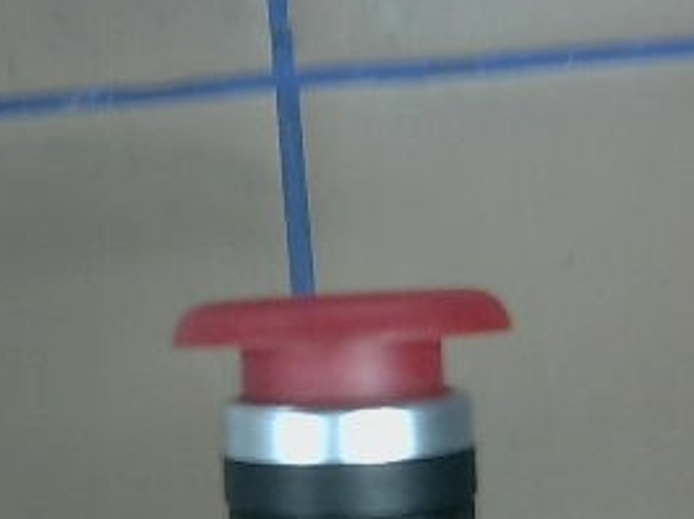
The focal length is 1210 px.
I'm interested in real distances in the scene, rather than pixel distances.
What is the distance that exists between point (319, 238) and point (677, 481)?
0.570 ft

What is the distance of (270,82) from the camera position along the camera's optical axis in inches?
21.48

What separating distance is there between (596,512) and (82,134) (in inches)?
10.62

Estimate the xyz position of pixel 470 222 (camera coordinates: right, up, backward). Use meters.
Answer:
(0.052, 0.015, -0.519)

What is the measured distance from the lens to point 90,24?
55.7cm

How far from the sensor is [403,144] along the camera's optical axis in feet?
1.753

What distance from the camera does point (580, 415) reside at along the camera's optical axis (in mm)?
483

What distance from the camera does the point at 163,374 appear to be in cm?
48.4

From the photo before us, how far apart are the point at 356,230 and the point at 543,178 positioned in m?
0.085

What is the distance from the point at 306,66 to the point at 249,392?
43.3 centimetres

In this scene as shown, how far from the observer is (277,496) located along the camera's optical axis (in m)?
0.126

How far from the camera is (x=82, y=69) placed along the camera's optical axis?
54.6cm

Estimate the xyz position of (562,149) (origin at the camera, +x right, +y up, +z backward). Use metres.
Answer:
(0.093, 0.047, -0.536)

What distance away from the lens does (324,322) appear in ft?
0.402

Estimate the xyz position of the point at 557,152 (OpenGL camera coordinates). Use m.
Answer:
(0.090, 0.046, -0.535)

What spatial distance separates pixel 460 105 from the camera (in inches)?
21.41
